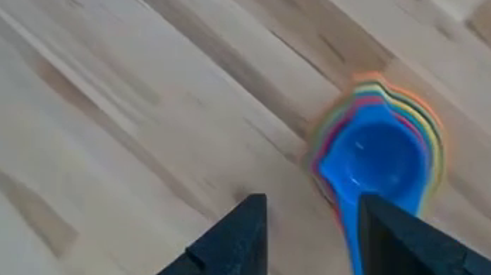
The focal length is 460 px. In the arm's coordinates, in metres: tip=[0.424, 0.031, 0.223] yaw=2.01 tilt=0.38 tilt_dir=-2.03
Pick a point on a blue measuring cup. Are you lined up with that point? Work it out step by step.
Blue measuring cup: at (373, 162)
Spot straight below the gripper: (358, 149)
Error right in the picture ~ 0.009 m
Error up in the picture ~ -0.007 m
Picture right, in the arm's axes = (cos(yaw), sin(yaw)) = (cos(2.01), sin(2.01)) = (-0.425, 0.905)
Picture up, in the arm's axes = (-sin(yaw), cos(yaw)) = (-0.905, -0.425)
Move = error right * picture right + error up * picture up = 0.009 * (-0.425, 0.905) + (-0.007) * (-0.905, -0.425) = (0.003, 0.011) m
Target = tip + move = (0.424, 0.031) + (0.003, 0.011) = (0.427, 0.042) m
Length of the move = sqrt(0.003**2 + 0.011**2) = 0.011 m
Lined up (within 0.02 m)? 0.011 < 0.02, so yes
